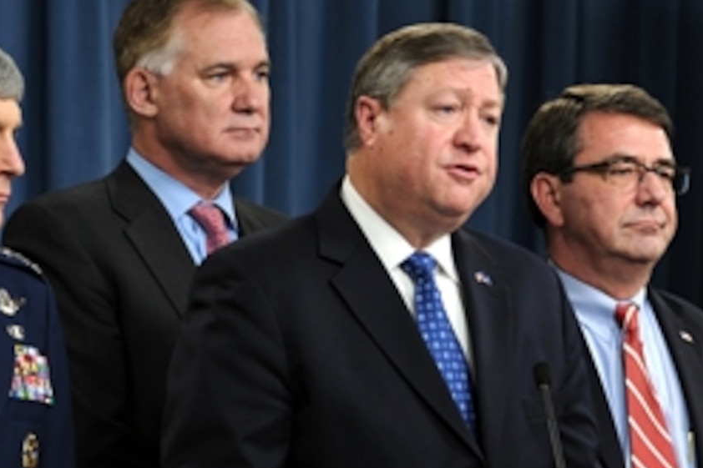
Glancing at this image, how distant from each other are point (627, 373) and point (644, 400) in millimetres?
92

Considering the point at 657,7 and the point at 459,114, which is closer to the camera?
the point at 459,114

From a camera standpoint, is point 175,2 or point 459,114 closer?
point 459,114

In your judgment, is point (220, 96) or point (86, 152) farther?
point (86, 152)

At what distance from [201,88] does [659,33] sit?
382 centimetres

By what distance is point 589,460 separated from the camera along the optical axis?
21.0 feet

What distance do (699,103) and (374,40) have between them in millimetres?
1164

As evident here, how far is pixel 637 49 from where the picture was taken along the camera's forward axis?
10837 mm

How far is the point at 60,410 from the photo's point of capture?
19.4 feet

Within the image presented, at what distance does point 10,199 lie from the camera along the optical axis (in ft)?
29.9

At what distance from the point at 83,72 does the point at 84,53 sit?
0.17 feet

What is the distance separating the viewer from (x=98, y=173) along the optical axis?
30.3 ft

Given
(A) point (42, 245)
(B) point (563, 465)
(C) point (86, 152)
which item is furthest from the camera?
(C) point (86, 152)

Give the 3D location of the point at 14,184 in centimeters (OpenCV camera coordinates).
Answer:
(-81, -12, 909)

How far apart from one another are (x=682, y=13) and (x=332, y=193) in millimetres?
4721

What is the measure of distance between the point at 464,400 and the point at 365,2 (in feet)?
14.0

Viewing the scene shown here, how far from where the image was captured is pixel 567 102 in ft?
27.0

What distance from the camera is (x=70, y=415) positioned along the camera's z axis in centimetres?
600

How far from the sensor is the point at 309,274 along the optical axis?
601 cm

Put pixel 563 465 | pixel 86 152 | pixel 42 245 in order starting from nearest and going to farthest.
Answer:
1. pixel 563 465
2. pixel 42 245
3. pixel 86 152

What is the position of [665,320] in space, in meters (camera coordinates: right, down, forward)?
(0.64, 0.18, 7.75)

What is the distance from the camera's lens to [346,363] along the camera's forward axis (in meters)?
5.87

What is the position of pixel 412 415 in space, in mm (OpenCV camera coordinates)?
(93, 280, 5844)
